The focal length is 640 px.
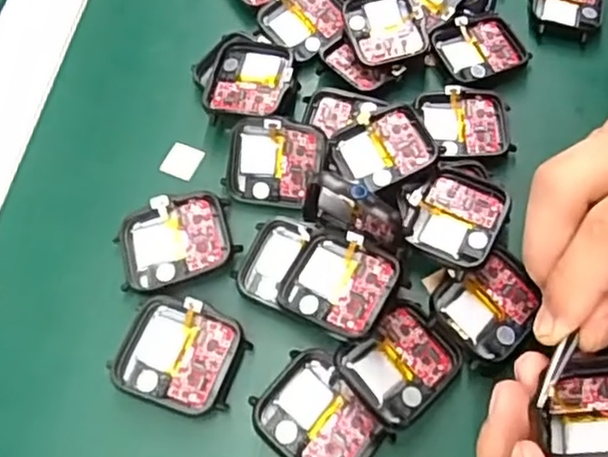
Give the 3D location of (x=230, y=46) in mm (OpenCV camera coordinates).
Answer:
(-36, -88, 308)

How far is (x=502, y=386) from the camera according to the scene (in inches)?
8.23

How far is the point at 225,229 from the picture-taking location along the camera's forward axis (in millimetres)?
284

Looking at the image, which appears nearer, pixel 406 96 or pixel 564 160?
pixel 564 160

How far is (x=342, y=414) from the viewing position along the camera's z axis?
253 mm

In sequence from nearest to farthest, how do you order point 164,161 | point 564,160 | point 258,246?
point 564,160, point 258,246, point 164,161

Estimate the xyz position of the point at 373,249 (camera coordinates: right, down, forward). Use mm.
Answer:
(28, 7, 258)

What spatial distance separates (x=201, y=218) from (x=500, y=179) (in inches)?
5.35

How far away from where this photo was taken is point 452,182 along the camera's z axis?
10.75 inches

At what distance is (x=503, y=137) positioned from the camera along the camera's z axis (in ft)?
0.95

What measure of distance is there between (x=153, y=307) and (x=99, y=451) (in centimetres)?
5.2

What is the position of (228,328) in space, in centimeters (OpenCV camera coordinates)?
(-2.8, 3.7, 26.7)

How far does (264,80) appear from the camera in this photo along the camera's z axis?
0.30m

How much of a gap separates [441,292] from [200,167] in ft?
0.40

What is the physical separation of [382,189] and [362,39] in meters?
0.08

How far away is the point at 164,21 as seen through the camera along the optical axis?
13.50 inches

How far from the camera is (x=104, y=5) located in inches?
13.23

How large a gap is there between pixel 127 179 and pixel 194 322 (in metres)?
0.08

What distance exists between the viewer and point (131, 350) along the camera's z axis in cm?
26.9

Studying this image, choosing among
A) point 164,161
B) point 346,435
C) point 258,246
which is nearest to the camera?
point 346,435

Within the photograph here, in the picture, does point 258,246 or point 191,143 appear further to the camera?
point 191,143

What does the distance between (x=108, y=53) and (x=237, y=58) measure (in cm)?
7.1

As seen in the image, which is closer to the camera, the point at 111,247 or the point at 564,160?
the point at 564,160
